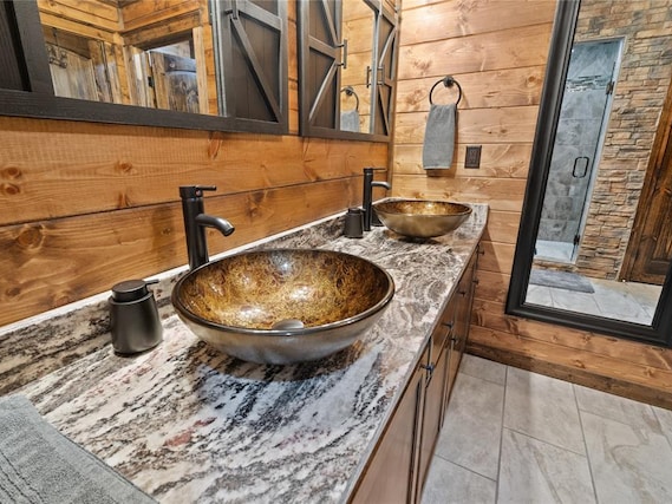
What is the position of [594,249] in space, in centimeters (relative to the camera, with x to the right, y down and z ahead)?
(227, -2, 307)

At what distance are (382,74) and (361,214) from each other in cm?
79

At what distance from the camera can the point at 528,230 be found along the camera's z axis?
1.78 metres

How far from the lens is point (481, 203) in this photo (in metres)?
1.84

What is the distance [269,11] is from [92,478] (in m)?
1.13

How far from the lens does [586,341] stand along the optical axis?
71.6 inches

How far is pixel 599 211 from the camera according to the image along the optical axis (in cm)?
302

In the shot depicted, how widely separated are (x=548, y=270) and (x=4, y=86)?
146 inches

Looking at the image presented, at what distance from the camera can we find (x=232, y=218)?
93 centimetres

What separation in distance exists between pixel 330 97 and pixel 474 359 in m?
1.68

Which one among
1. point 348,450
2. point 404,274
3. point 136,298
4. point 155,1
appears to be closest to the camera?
point 348,450

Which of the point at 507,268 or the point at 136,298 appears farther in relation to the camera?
the point at 507,268

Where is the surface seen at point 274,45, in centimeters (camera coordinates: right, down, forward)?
(-19, -62, 100)

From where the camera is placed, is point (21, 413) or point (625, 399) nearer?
point (21, 413)

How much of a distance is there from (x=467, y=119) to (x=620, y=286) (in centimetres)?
223

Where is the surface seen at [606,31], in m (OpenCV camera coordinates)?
(2.17, -1.78, 2.81)

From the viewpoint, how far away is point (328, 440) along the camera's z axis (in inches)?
16.8

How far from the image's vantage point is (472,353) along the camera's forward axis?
210cm

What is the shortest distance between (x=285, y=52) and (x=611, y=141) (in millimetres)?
3093

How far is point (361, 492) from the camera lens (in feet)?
1.53

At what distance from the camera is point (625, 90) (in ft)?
9.26

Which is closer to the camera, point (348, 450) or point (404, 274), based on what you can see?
point (348, 450)

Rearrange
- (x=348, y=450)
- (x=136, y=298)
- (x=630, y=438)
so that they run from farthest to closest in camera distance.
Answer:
(x=630, y=438) > (x=136, y=298) > (x=348, y=450)
